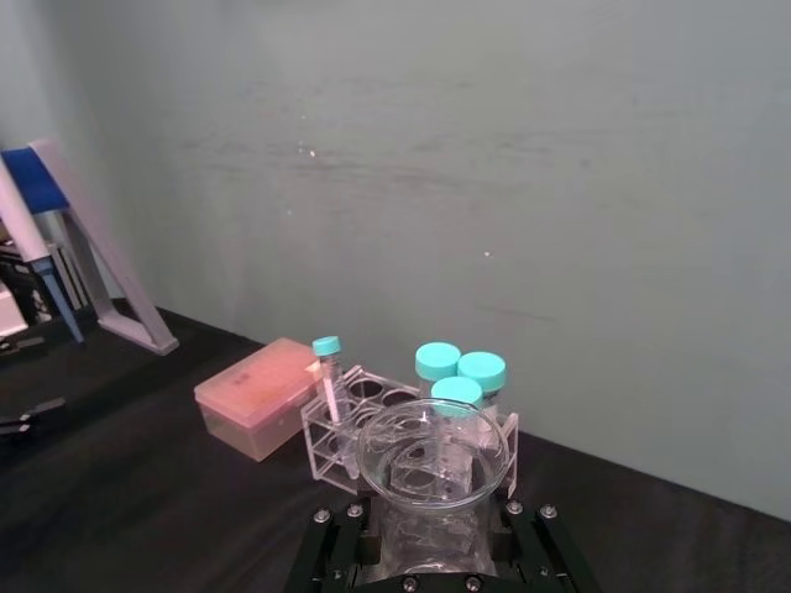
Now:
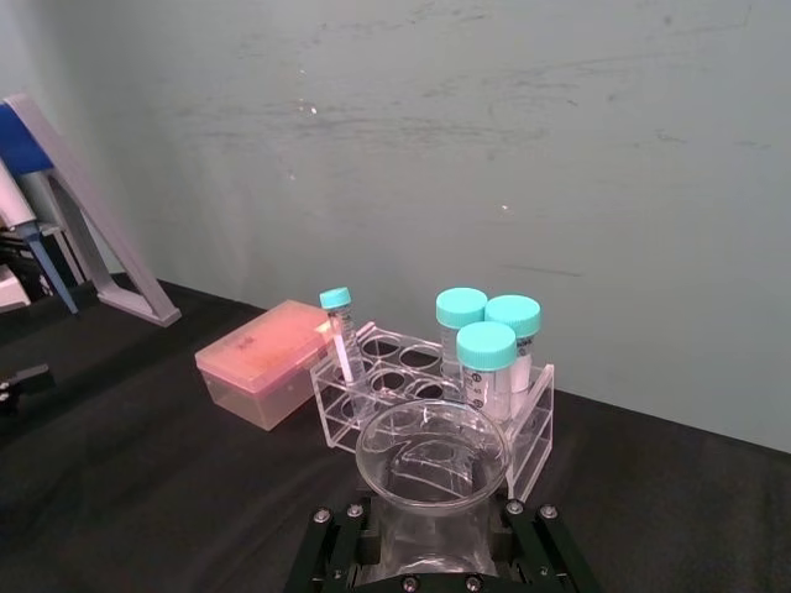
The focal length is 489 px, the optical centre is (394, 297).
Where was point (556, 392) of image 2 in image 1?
[522, 436]
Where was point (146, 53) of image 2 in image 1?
[155, 89]
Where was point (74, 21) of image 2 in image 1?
[88, 55]
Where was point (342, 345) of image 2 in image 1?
[331, 387]
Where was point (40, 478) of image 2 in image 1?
[43, 500]
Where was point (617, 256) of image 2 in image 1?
[589, 305]
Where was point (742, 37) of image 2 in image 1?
[696, 121]
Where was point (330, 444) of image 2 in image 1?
[316, 476]
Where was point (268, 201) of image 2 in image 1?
[265, 234]
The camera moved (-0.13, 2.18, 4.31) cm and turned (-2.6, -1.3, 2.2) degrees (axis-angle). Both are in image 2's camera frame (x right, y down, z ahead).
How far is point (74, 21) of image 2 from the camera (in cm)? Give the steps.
Match in image 1: (88, 55)
Lens distortion: small
With the camera's turn undone = (88, 55) rotated by (2.6, 1.3, -2.2) degrees = (87, 42)
Parallax in y = 42 - 21 = 21 px
Pixels from centre = 42 - 297 = -255 px
Depth = (focal length * move down - pixels from centre * move ahead) / parallax = (489 * 2.18 - (-255) * 4.31) / 21 = (1066.02 - (-1099.05)) / 21 = 2165.07 / 21 = 103.1 cm
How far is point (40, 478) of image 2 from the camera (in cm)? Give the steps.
Match in image 1: (43, 500)
Lens distortion: small
With the camera's turn undone = (43, 500) rotated by (2.6, 1.3, -2.2) degrees = (73, 484)
Parallax in x = 73 - 40 = 33 px
Pixels from centre = 73 - 394 = -321 px
Depth = (focal length * move right - pixels from centre * move ahead) / parallax = (489 * (-0.13) - (-321) * 4.31) / 33 = (-63.57 - (-1383.51)) / 33 = 1319.94 / 33 = 40.0 cm
